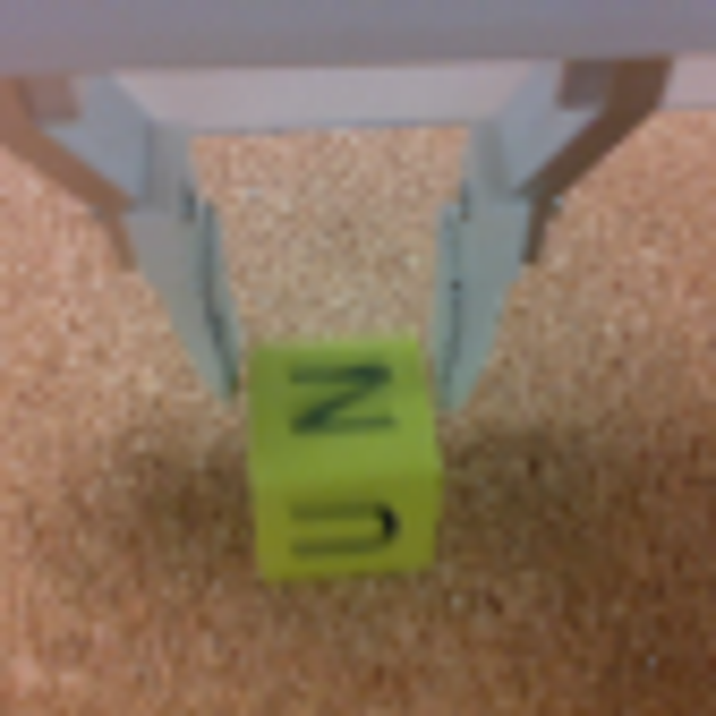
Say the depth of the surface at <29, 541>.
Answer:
0.194 metres
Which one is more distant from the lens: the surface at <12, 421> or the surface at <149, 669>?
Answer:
The surface at <12, 421>
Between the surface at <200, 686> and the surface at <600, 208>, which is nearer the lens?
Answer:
The surface at <200, 686>
